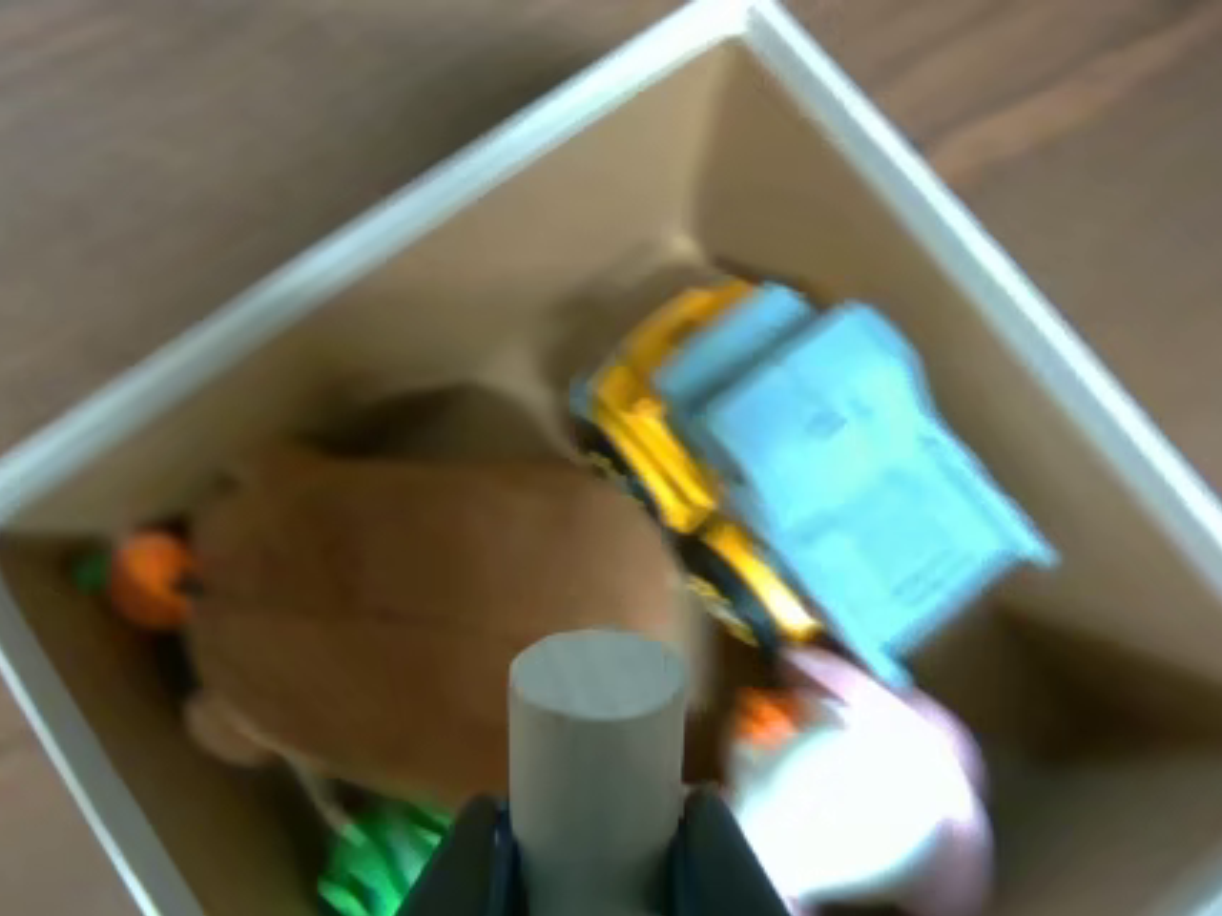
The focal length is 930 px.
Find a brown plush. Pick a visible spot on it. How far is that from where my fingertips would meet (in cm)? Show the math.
Where the fingertips would meet: pixel (569, 846), depth ≈ 9.5 cm
Brown plush: pixel (393, 568), depth ≈ 17.9 cm
Ahead = object depth - fingertip depth = 17.9 - 9.5 = 8.4 cm
Right of the fingertips ≈ -3.5 cm
Down from the fingertips ≈ -2.4 cm
Straight-line distance = sqrt(ahead^2 + right^2 + down^2) = sqrt(8.4^2 + (-3.5)^2 + (-2.4)^2) = 9.4 cm
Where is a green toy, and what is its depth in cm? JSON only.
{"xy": [387, 845], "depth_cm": 20.0}
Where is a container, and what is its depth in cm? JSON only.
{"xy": [1203, 745], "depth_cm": 20.1}
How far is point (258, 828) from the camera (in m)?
0.205
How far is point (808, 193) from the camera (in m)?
0.196
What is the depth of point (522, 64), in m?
0.292
